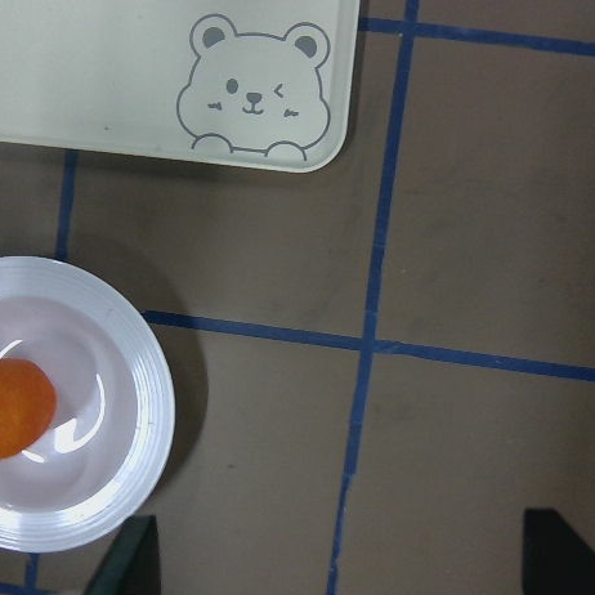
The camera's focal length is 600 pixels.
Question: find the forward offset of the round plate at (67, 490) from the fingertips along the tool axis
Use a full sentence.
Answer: Measured along the approach axis, the fingertips are short of the round plate by 29.7cm.

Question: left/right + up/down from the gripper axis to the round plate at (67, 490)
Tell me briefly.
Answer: The gripper should go 18.9cm left and 11.8cm down.

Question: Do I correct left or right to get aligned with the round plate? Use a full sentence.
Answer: In this image, the round plate sits on the gripper's left.

